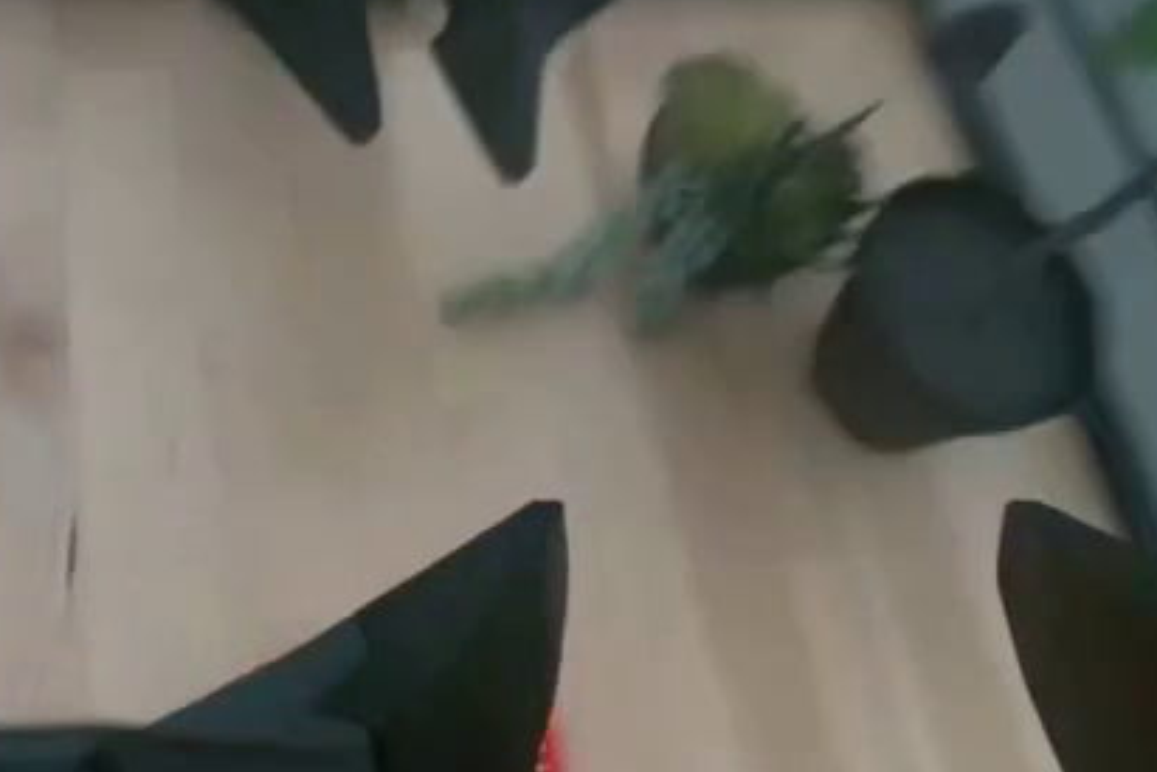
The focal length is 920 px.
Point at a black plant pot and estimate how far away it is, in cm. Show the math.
Pixel: (952, 356)
Opposite edges: (819, 332), (1082, 284)
Apparent size = √((1082 - 819)² + (332 - 284)²) = 267 px
Actual size ≈ 12.4 cm
Depth = focal length × actual size / apparent size = 920 × 12.4 / 267 = 42.7 cm
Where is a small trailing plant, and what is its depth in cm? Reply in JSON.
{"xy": [741, 215], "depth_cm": 40.6}
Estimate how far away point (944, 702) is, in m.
0.426
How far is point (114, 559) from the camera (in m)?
0.339
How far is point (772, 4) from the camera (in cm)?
55.8
